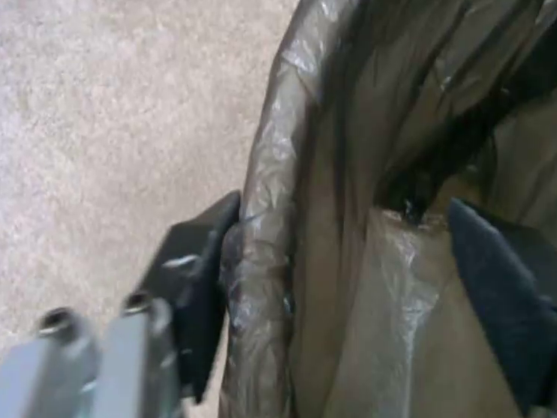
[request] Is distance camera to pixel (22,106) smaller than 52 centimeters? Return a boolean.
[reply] true
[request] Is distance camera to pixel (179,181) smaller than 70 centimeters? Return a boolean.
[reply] true
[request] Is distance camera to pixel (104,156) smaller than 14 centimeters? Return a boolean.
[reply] false
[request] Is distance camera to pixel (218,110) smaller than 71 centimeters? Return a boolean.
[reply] true
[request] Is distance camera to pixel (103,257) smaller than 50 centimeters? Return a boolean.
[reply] true
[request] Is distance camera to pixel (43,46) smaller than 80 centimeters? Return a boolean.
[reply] true
